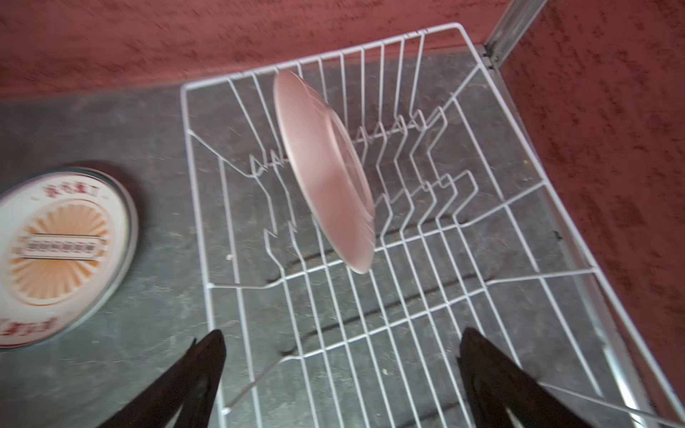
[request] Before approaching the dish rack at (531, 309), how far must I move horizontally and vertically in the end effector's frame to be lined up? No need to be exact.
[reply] 25 centimeters to the right; 16 centimeters down
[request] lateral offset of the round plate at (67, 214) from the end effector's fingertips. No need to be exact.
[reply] 35 centimeters to the left
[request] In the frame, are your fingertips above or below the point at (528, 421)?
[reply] above
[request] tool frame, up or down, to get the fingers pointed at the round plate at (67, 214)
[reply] down
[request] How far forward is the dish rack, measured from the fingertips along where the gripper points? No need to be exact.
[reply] 15 centimeters
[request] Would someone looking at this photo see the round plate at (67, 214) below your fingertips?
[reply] no
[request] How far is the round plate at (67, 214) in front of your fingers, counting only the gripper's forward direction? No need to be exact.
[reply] 22 centimeters
